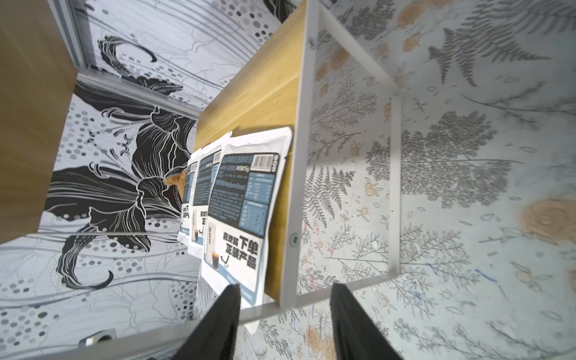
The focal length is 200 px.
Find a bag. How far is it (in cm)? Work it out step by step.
Position in the image: (208, 164)
Opposite edges: (189, 254), (216, 139)
Span in the image = √((216 − 189)² + (254 − 139)²) = 118 px
Physical span ≈ 13.6 cm
Distance = focal length × physical span ÷ span in the image = 200 × 13.6 ÷ 118 = 23.1 cm
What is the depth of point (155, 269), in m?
0.714
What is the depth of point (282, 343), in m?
0.341
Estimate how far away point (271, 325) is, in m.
0.371
